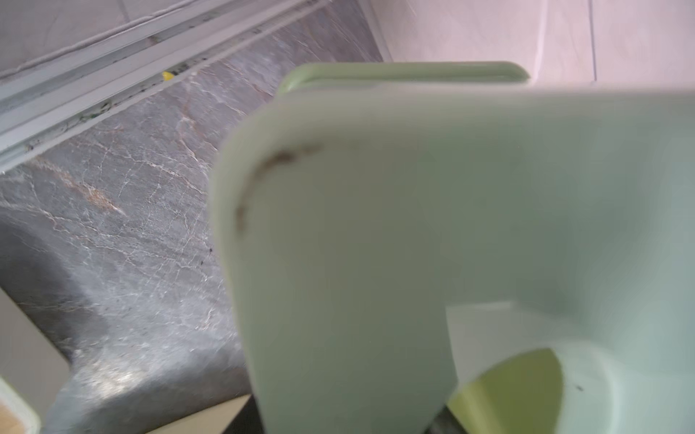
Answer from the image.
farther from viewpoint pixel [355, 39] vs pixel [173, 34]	pixel [355, 39]
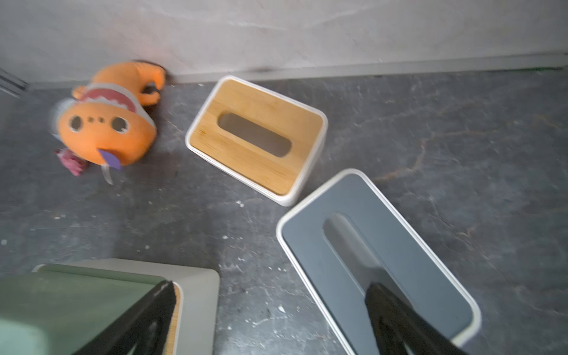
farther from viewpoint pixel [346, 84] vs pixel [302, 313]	pixel [346, 84]
